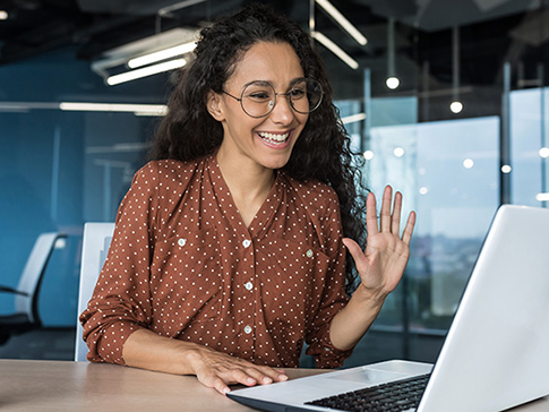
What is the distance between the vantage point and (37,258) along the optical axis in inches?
166

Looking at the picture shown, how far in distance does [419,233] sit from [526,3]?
1.47 metres

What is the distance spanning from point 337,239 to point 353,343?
274 millimetres

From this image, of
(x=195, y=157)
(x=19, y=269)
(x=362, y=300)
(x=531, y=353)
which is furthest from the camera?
(x=19, y=269)

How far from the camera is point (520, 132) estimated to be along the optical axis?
4192 millimetres

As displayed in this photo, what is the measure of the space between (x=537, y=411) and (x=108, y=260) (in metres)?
0.92

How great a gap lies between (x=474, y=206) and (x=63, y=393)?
352 cm

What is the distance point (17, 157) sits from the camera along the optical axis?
14.0 feet

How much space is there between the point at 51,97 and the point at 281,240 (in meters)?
3.01

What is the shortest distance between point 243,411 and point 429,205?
348 cm

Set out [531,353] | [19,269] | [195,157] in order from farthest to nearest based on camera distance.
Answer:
[19,269], [195,157], [531,353]

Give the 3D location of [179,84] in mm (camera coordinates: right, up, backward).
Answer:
(-237, 303, -1836)

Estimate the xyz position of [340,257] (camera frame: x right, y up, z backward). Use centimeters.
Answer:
(16, -13, -179)

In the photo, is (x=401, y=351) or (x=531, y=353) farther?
(x=401, y=351)

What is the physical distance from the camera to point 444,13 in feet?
14.3

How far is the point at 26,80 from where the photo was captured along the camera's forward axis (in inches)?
169

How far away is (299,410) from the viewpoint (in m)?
0.91

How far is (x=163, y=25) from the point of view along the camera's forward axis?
4.40 meters

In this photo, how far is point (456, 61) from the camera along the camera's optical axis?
170 inches

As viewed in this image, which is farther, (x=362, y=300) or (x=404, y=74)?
(x=404, y=74)

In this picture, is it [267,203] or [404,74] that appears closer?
[267,203]

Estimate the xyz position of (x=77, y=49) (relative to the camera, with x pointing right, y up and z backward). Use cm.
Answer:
(-116, 93, -436)

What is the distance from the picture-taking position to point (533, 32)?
167 inches
